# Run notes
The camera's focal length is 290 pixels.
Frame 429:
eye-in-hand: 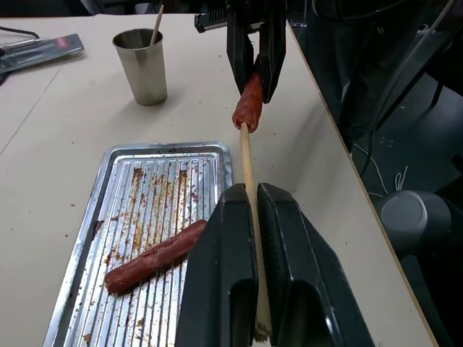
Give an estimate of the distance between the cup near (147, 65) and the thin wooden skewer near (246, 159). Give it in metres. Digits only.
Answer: 0.295
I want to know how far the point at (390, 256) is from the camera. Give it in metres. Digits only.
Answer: 0.248
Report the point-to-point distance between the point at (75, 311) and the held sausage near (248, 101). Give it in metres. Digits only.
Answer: 0.200
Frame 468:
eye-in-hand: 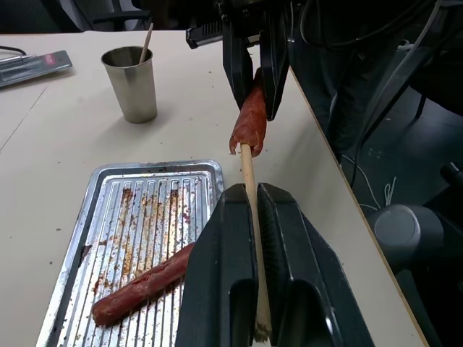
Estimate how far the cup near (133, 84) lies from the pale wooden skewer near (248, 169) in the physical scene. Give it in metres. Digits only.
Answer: 0.298
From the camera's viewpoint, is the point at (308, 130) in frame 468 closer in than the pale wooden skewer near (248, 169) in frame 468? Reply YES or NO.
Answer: NO
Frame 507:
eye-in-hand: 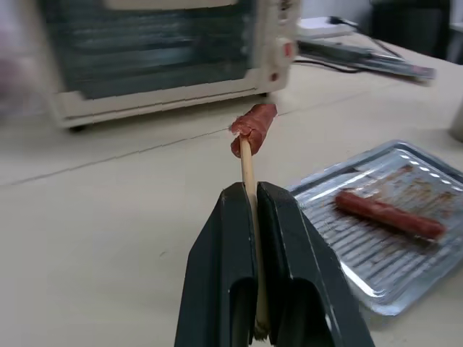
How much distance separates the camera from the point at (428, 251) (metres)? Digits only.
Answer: 0.233
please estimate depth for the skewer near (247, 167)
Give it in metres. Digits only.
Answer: 0.105
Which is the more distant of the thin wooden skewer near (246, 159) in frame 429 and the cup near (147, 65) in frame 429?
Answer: cup
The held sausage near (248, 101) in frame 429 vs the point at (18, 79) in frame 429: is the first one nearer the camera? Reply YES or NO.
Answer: YES
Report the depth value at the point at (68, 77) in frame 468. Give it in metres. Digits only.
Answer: 0.497
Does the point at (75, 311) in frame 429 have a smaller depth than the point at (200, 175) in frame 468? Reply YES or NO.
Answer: YES
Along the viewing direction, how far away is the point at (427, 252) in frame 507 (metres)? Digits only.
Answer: 0.232
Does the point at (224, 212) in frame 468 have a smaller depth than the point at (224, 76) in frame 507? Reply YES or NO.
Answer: YES
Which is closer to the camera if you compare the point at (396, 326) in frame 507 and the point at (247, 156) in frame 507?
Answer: point at (247, 156) in frame 507
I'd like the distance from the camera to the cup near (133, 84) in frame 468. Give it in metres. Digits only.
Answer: 0.355
